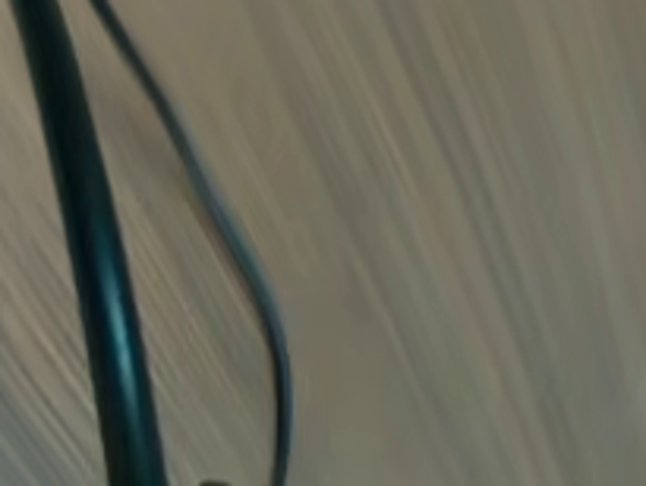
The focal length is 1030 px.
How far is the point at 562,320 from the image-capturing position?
382mm

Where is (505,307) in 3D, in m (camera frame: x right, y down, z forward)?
(0.060, 0.021, 0.356)

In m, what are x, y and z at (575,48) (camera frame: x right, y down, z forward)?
(0.085, -0.067, 0.360)

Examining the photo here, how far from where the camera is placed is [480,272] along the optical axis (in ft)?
1.123

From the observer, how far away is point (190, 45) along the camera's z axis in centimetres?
24.2

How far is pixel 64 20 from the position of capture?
216 mm

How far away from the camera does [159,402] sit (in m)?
0.255

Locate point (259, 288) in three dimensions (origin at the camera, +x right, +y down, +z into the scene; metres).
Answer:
(-0.017, 0.012, 0.272)

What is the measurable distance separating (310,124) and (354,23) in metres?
0.031

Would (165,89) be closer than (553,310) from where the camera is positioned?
Yes

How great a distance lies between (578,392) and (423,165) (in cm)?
13.3

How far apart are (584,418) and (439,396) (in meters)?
0.092

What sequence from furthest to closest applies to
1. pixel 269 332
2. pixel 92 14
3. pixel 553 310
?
pixel 553 310, pixel 269 332, pixel 92 14

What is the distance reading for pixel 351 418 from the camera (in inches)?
12.13

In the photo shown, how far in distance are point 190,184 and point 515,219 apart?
139 millimetres

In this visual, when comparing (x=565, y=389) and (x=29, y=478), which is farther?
(x=565, y=389)

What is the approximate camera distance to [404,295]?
1.038 ft

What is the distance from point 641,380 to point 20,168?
0.297 metres

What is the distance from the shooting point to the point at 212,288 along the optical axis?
0.855 ft

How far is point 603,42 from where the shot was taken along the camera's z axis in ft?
1.220

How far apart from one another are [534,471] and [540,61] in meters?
0.147

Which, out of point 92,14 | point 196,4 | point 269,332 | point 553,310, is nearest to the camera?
point 92,14
